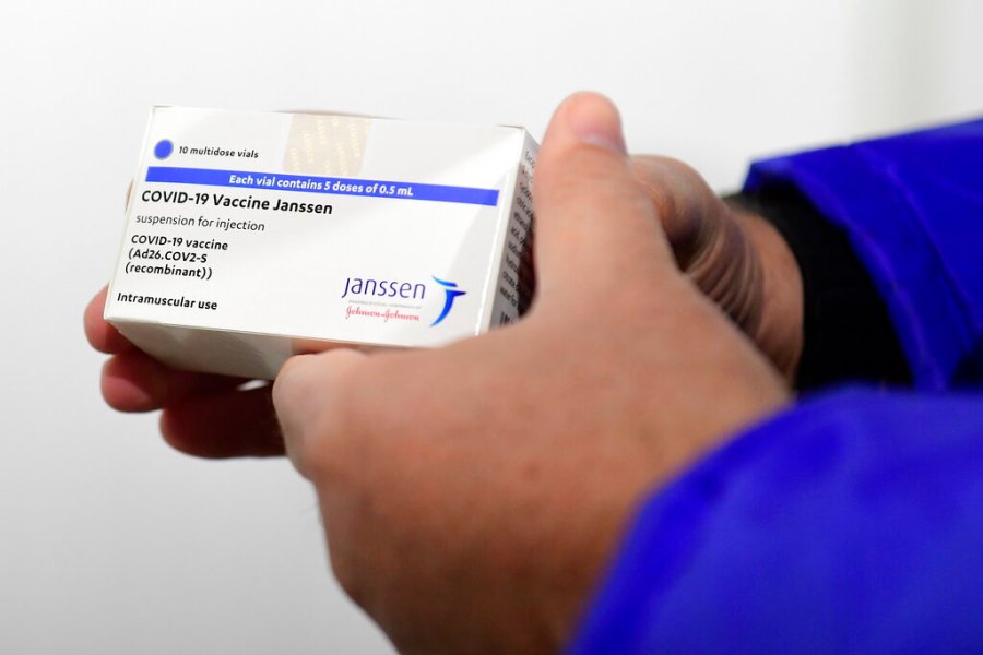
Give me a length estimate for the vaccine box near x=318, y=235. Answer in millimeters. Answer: Approximately 97 mm
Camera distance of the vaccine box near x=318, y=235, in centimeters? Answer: Approximately 33.2 cm
